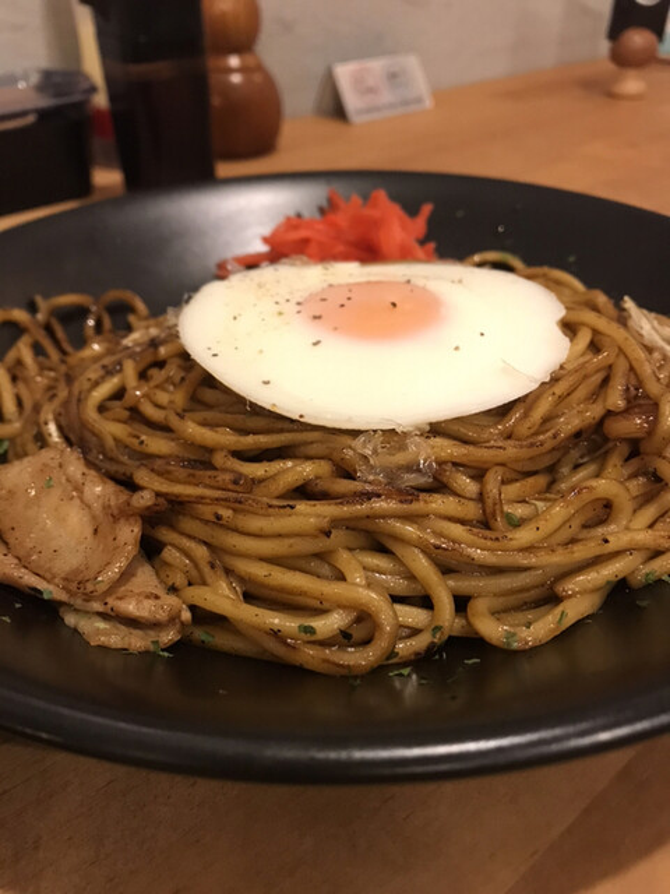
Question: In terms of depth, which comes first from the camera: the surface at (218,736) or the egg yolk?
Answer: the surface at (218,736)

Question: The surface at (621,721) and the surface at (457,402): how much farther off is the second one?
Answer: roughly 7.0 cm

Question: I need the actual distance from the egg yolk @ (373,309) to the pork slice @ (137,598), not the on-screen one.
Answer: roughly 10.2 cm

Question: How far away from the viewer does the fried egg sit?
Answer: roughly 32.7 cm

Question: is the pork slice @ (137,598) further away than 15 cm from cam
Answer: yes

